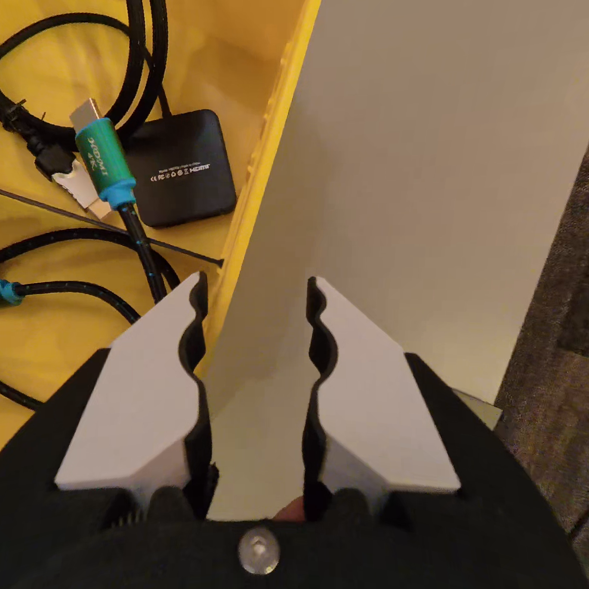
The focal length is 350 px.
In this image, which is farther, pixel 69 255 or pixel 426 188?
pixel 426 188

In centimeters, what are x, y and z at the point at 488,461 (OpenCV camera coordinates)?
(3.7, 3.2, 6.9)

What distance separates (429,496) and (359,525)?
0.054ft

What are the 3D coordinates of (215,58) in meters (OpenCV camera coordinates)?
(-0.050, -0.145, 0.221)

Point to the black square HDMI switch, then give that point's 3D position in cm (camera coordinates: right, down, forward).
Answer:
(182,167), at (-6.9, -7.5, 20.8)

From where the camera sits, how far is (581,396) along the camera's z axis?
1091 mm

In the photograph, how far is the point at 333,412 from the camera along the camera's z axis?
0.076 meters

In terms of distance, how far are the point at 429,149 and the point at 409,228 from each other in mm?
53

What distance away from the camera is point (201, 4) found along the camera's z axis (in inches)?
7.74

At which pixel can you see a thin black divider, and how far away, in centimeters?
[23,198], 19.1 centimeters

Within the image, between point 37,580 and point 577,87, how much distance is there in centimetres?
35.7

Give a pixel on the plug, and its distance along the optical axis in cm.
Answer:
(104,163), 13.2 cm

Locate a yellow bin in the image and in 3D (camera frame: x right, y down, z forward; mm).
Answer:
(247, 33), at (-29, -151, 210)

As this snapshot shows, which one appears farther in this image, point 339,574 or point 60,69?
point 60,69

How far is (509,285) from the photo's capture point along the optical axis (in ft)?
0.861

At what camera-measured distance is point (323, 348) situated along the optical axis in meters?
0.103

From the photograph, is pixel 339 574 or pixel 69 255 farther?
pixel 69 255

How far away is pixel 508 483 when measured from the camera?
0.065 metres

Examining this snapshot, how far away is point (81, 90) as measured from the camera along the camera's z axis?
0.210 meters

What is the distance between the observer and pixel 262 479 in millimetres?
242

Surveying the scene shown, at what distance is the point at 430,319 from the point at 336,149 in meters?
0.133
